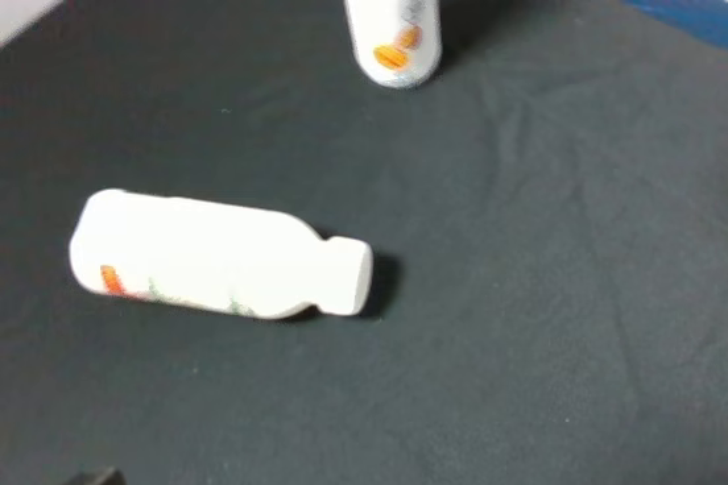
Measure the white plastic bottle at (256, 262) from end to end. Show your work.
Real span ≈ 15.6 cm
Edge pixels: (72, 235), (370, 280)
Span in pixels = sqrt((370 - 72)^2 + (280 - 235)^2) = 301 px
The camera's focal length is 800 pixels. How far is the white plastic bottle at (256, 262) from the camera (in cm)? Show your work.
Distance from the camera = focal length * real span / span in pixels = 800 * 15.6 / 301 = 41.5 cm
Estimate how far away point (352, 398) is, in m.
0.430
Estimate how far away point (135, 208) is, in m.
0.425
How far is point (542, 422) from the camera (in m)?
0.419
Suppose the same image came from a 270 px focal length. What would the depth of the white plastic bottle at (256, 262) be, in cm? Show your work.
Distance from the camera = focal length * real span / span in pixels = 270 * 15.6 / 301 = 14.0 cm
